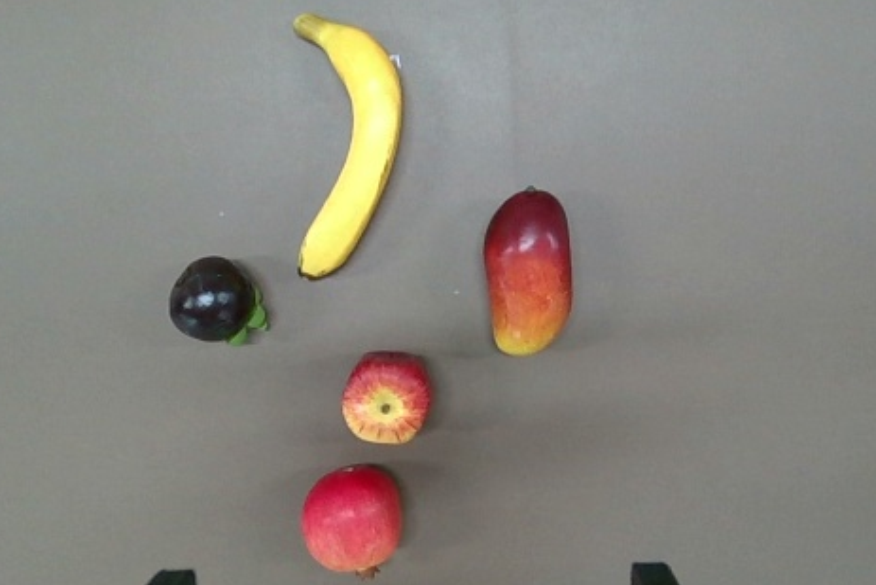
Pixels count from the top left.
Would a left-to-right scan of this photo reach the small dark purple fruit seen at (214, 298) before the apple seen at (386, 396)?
yes
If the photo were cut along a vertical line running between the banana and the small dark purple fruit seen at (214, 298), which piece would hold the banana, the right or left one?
right
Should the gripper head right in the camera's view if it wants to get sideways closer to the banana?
no
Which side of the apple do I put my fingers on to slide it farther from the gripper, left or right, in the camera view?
right
